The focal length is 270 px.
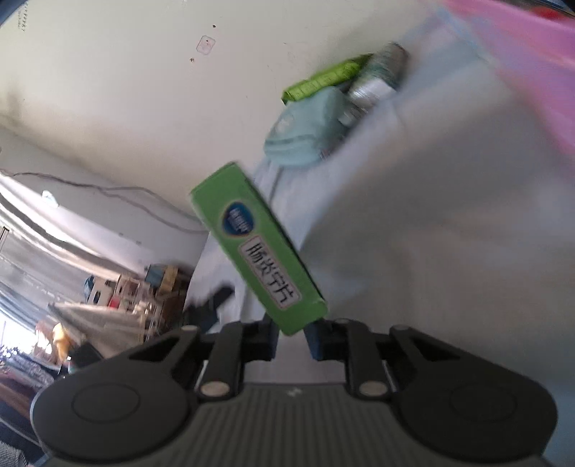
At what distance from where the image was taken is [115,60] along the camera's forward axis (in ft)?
1.015

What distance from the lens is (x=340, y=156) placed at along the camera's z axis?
0.714ft

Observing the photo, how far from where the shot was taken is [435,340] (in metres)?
0.077

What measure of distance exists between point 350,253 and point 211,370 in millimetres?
110

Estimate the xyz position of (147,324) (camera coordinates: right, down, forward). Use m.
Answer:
(-0.490, 0.246, 0.767)

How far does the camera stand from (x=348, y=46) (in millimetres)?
279

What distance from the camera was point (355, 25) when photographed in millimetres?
246

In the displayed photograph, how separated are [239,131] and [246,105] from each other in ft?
0.217

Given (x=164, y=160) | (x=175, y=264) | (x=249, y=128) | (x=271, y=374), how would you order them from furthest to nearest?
1. (x=175, y=264)
2. (x=164, y=160)
3. (x=249, y=128)
4. (x=271, y=374)

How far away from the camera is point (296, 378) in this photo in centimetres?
14.7

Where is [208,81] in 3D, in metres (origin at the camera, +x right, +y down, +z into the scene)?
(-0.143, -0.280, 0.363)

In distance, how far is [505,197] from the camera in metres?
0.080

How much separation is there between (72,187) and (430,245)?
0.911m

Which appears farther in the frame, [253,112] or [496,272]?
[253,112]

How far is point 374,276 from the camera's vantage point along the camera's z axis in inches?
5.11

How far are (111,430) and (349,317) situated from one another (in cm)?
11.8

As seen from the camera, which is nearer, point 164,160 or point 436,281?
point 436,281

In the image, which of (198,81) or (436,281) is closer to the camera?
(436,281)

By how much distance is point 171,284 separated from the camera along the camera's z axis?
0.737 meters

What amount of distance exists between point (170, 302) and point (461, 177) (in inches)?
32.87

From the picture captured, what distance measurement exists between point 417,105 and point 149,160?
0.625 metres

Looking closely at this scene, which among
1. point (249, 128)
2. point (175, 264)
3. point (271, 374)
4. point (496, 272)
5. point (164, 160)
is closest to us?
point (496, 272)

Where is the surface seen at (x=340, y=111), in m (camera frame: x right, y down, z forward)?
(0.046, -0.139, 0.241)
